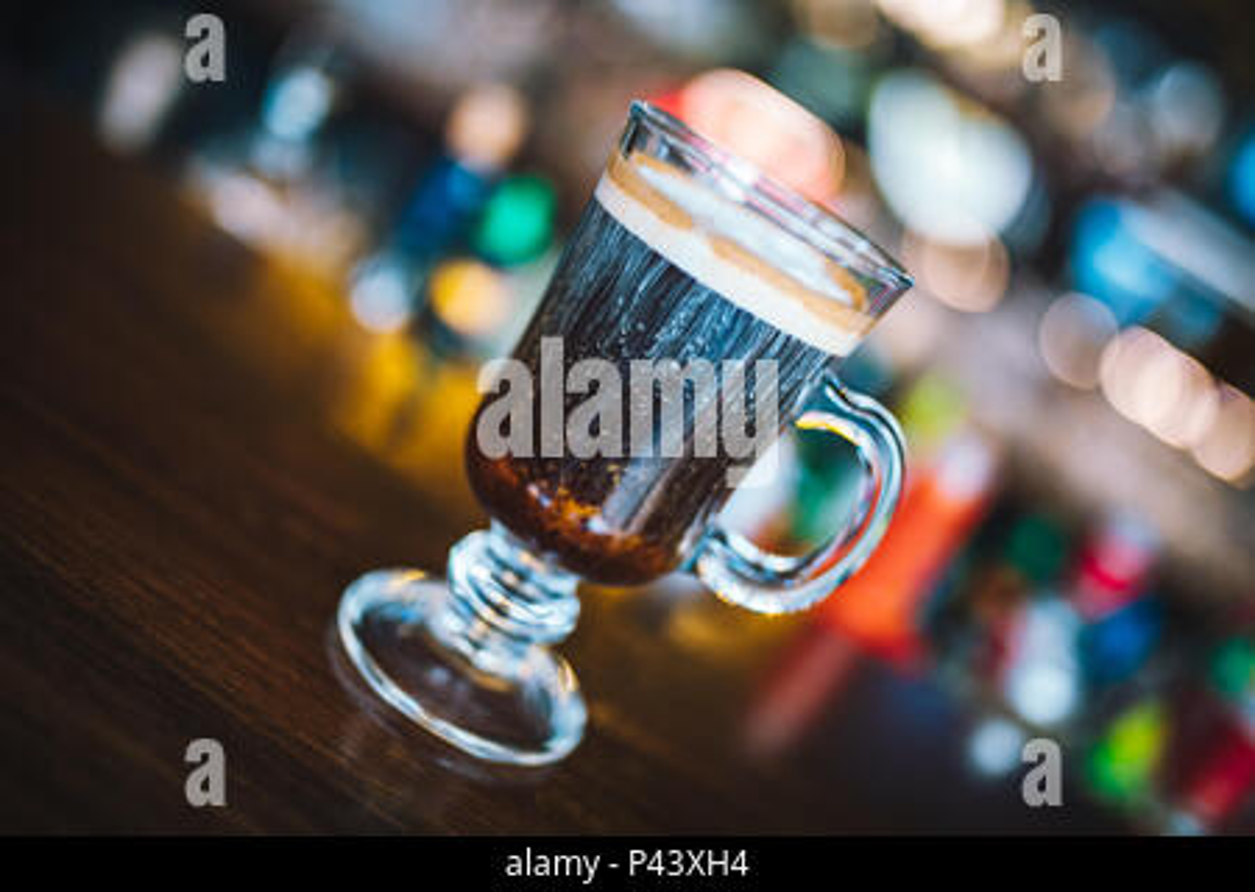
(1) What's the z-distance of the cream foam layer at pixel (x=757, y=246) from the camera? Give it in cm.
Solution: Estimated at 40.1 cm.
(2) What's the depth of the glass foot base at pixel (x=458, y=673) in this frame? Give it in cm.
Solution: Looks like 42.8 cm.
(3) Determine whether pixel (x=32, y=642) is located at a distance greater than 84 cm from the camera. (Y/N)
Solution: N
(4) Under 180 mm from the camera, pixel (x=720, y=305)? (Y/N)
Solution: N
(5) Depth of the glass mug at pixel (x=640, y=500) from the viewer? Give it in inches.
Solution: Roughly 16.6 in from the viewpoint.
